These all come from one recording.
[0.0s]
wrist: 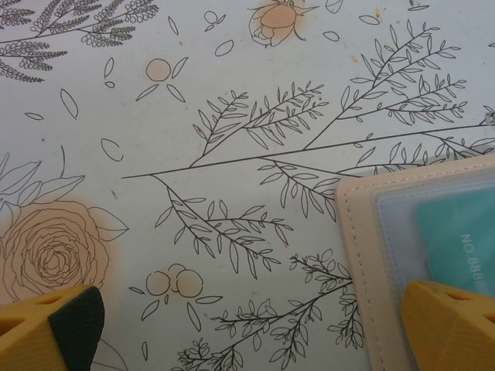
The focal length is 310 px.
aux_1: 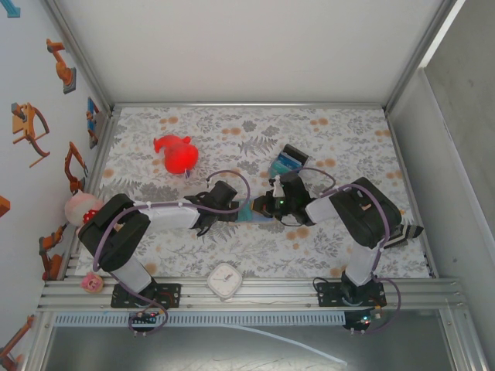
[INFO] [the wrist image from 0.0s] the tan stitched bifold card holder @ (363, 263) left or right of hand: right
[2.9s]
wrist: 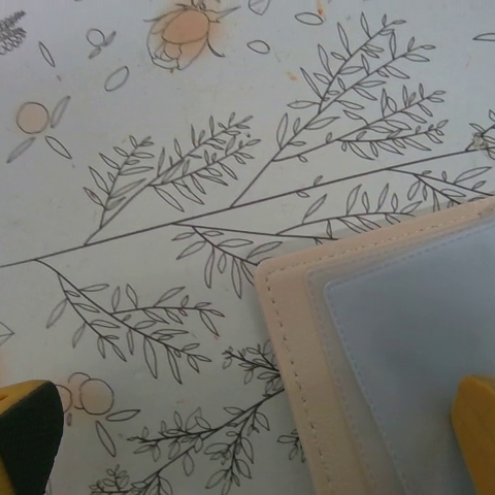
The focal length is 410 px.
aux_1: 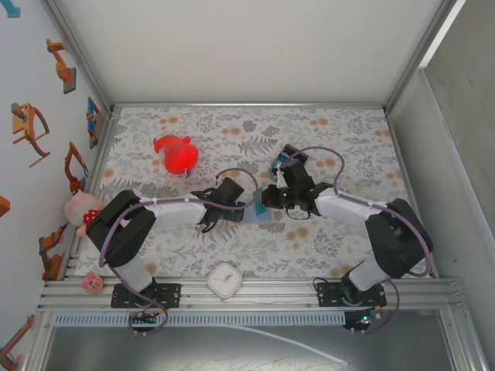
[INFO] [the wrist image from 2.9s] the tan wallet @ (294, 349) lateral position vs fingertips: right: 10 millimeters
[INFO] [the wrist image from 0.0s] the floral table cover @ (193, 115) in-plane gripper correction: left: 21 millimeters, up: 47 millimeters
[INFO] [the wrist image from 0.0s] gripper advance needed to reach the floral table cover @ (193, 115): 40 millimeters
